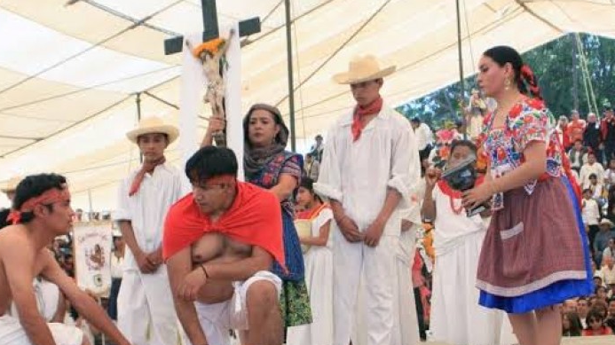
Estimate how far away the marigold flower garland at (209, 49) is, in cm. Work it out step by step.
Edge pixels: (192, 53), (225, 42)
Real span ≈ 21.0 cm
Span in the image = sqrt((225 - 192)^2 + (53 - 42)^2) = 35 px
Focal length ≈ 1300 px
Depth = focal length * real span / span in the image = 1300 * 21.0 / 35 = 780.0 cm
